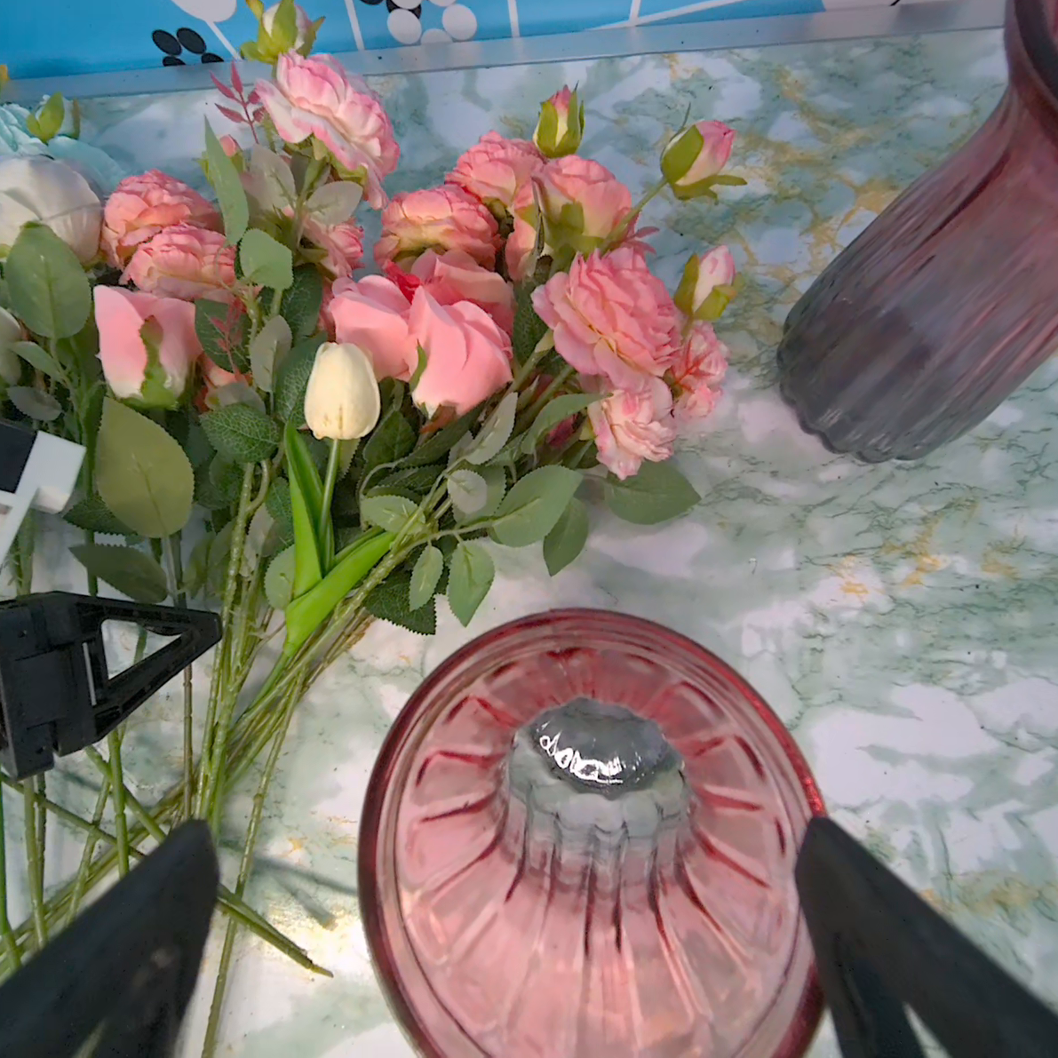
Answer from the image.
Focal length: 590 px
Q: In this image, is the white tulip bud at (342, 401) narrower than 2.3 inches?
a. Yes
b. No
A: a
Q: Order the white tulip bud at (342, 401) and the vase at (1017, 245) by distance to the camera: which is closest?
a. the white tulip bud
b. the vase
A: b
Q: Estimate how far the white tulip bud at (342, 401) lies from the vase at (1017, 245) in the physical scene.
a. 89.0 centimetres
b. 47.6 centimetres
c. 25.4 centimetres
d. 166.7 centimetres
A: c
